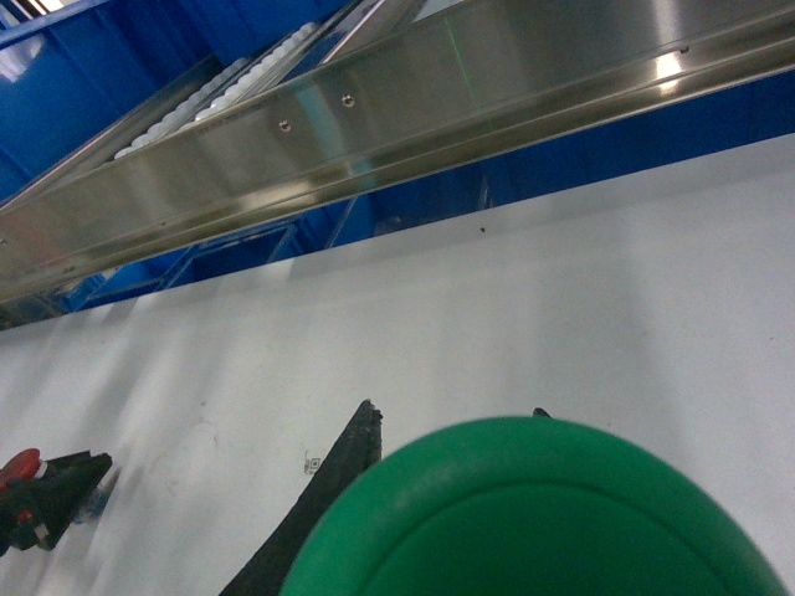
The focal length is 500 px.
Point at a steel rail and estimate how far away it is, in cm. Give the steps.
Location: (410, 106)
Endpoints: (366, 47), (405, 179)
Span in the image = √((405 - 366)² + (179 - 47)²) = 138 px
True span ≈ 9.7 cm
Depth = focal length · true span / span in the image = 500 · 9.7 / 138 = 35.1 cm
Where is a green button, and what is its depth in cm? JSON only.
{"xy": [523, 515], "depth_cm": 6.3}
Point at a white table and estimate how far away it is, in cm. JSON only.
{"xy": [559, 311], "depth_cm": 34.7}
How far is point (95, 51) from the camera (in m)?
0.768
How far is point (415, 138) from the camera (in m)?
0.356
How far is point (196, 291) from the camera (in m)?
0.599
